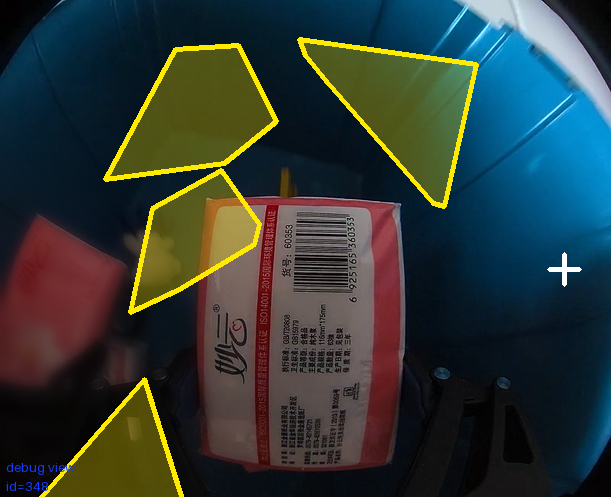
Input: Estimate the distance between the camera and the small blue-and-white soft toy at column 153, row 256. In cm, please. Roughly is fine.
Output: 23 cm
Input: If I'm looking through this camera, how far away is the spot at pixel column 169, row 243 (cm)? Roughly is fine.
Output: 25 cm
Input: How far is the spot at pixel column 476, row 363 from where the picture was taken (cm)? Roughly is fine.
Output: 10 cm
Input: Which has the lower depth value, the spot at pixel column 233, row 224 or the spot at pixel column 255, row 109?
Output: The spot at pixel column 233, row 224
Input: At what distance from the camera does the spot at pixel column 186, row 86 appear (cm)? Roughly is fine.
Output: 20 cm
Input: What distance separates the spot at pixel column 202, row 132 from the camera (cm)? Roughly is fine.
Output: 28 cm
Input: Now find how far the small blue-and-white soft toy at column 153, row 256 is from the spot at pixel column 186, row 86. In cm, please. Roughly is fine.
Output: 21 cm
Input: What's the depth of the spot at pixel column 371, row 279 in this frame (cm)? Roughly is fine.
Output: 9 cm
